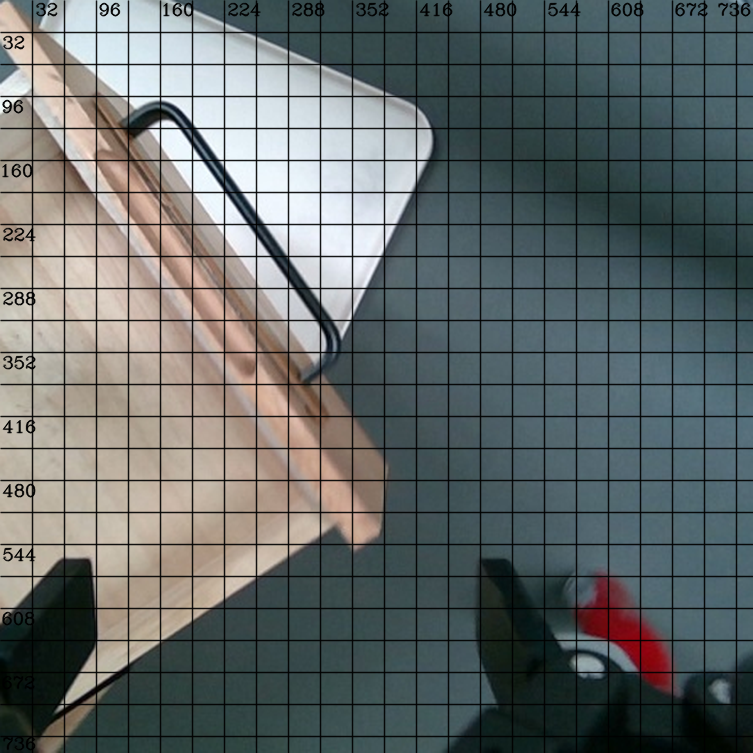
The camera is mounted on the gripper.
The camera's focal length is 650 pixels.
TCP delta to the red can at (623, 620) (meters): right by 0.234 / down by 0.189 / forward by 0.303
